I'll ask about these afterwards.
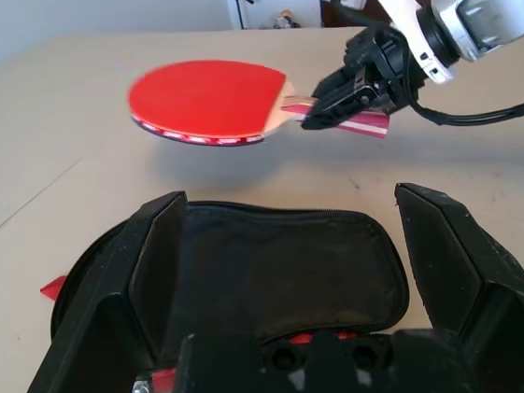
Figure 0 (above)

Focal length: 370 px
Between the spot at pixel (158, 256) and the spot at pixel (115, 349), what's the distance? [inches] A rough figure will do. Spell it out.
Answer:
One inch
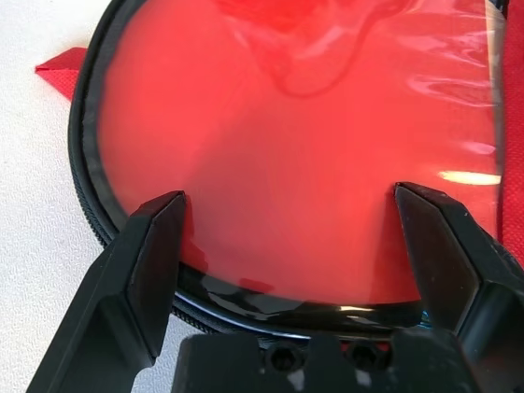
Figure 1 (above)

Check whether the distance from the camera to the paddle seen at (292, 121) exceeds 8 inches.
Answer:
No
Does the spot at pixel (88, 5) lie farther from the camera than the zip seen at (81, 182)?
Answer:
Yes
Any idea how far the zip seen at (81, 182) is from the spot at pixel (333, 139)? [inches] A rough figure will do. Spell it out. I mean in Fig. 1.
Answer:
Four inches
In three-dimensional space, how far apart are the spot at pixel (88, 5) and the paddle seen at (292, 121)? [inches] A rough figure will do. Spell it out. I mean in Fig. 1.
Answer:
Four inches
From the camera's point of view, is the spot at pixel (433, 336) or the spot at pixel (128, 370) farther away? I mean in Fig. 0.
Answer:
The spot at pixel (128, 370)
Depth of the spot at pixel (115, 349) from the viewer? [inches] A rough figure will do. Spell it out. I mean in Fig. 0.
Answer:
Three inches
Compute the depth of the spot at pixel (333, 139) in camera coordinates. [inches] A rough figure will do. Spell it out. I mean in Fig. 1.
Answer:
Five inches
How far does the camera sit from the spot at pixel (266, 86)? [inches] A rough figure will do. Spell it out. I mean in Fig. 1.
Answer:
Six inches
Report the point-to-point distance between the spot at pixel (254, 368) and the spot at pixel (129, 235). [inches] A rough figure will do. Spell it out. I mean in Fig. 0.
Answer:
Two inches
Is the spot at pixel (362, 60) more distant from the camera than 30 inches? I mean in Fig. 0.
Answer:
No
